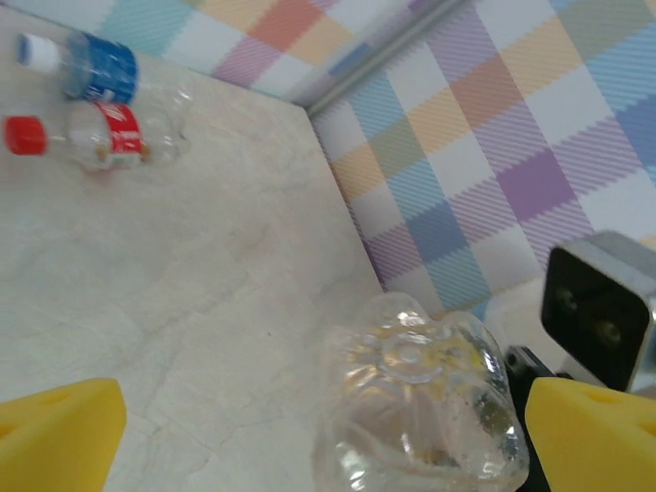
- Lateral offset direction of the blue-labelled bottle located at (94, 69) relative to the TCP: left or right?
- Going by the photo, left.
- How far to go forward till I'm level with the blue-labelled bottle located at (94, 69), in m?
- The blue-labelled bottle located at (94, 69): 0.333m.
